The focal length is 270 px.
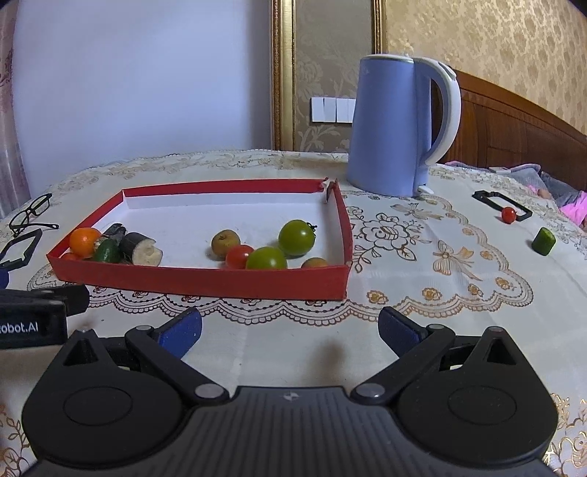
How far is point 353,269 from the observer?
25.2 centimetres

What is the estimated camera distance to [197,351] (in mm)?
171

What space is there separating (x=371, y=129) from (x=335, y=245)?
0.747 feet

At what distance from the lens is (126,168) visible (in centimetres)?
61.0

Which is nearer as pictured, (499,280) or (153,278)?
(153,278)

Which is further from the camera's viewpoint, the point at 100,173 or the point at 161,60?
the point at 161,60

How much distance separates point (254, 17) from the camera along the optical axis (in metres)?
0.721

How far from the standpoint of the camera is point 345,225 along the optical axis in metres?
0.264

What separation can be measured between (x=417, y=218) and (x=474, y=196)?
8.16 inches

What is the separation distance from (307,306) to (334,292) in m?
0.024

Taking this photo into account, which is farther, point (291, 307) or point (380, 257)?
point (380, 257)

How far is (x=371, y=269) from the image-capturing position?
0.254 m

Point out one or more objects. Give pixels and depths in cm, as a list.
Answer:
- worktop (422, 294): 22.0 cm

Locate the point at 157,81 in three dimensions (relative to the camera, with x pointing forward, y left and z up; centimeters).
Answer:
(78.9, 49.1, 60.1)

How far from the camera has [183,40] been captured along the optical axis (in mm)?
729

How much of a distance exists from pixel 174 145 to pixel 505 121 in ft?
4.716

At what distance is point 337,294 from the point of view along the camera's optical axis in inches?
8.34

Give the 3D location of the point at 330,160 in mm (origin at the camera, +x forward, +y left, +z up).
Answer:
(594, -89, 191)
